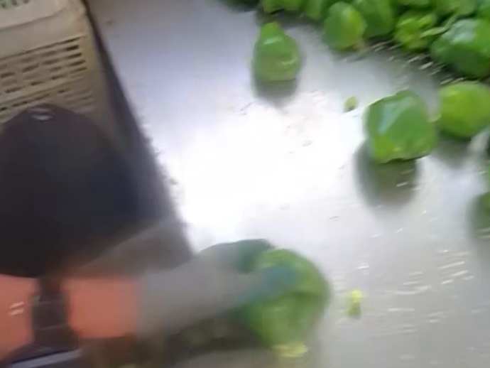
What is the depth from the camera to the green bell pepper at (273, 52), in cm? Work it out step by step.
Edge pixels: (274, 21), (274, 82)
True span across the view ≈ 10.5 cm
Apparent span = 82 - 21 = 61 px
Focal length ≈ 450 px
Depth = focal length * true span / apparent span = 450 * 10.5 / 61 = 77.5 cm
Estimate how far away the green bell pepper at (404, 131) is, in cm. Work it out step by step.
Edge pixels: (363, 127), (435, 127)
True span across the view ≈ 10.8 cm
Apparent span = 435 - 363 = 72 px
Depth = focal length * true span / apparent span = 450 * 10.8 / 72 = 67.5 cm
